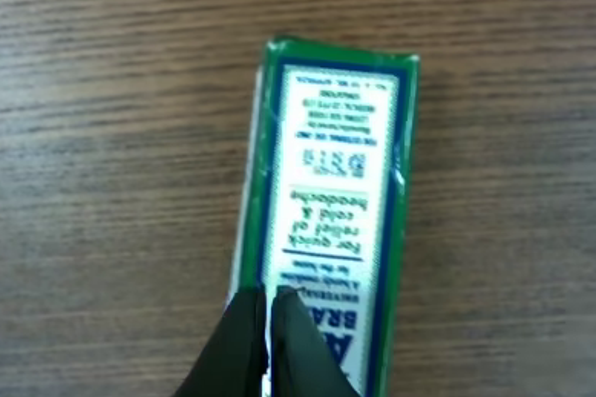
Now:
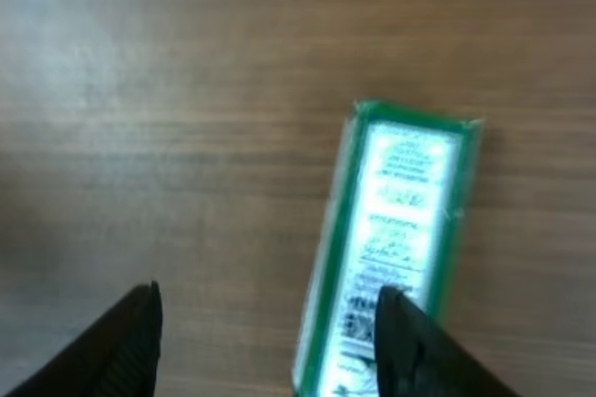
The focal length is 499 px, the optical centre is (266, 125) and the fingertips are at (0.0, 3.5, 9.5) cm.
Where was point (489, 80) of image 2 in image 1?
[425, 13]
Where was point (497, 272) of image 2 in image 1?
[455, 246]
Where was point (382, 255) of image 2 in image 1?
[312, 244]
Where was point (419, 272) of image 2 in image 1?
[362, 260]
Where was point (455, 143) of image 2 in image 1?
[394, 86]
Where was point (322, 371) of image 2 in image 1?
out of view
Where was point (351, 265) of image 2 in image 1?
[274, 262]
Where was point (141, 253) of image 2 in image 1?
[3, 282]
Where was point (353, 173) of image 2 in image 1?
[269, 141]
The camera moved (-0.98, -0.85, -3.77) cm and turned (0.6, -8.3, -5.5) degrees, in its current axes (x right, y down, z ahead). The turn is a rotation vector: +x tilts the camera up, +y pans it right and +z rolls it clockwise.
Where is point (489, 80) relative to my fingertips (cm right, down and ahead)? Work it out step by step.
In image 1: (425, 13)
Lens distortion: small
Corrected for the turn = (425, 13) rotated by (-0.6, 8.3, 5.5) degrees = (519, 32)
Parallax in y = 32 − 80 = -48 px
Pixels from centre = 32 − 125 = -93 px
Depth = (focal length × move down − pixels from centre × move ahead) / parallax = (499 × (-0.85) − (-93) × (-3.77)) / (-48) = (-424.15 − 350.61) / (-48) = -774.76 / (-48) = 16.1 cm
Right of the camera = (x − centre x) × depth / focal length = (489 − 266) × 16.1 / 499 = 7.2 cm
Down from the camera = (y − centre y) × depth / focal length = (80 − 125) × 16.1 / 499 = -1.5 cm
From the fingertips = (right, down, depth) − fingertips = (7.2, -1.5, 16.1) − (0.0, 3.5, 9.5) = (7.2, -5.0, 6.6) cm
Is that point where the fingertips would close? no
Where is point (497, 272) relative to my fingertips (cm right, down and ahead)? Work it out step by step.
In image 1: (455, 246)
Lens distortion: small
Corrected for the turn = (455, 246) rotated by (-0.6, 8.3, 5.5) degrees = (530, 282)
Parallax in x = 530 − 497 = 33 px
Pixels from centre = 530 − 266 = 264 px
Depth = (focal length × move right − pixels from centre × move ahead) / parallax = (499 × (-0.98) − 264 × (-3.77)) / 33 = (-489.02 − (-995.28)) / 33 = 506.26 / 33 = 15.3 cm
Right of the camera = (x − centre x) × depth / focal length = (497 − 266) × 15.3 / 499 = 7.1 cm
Down from the camera = (y − centre y) × depth / focal length = (272 − 125) × 15.3 / 499 = 4.5 cm
From the fingertips = (right, down, depth) − fingertips = (7.1, 4.5, 15.3) − (0.0, 3.5, 9.5) = (7.1, 1.0, 5.8) cm
Is that point where the fingertips would close? no
